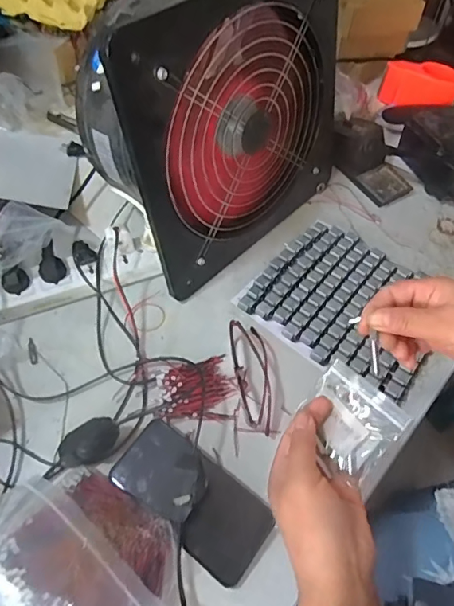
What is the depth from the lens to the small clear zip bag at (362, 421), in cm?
37.4
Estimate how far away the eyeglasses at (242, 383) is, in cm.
56.5
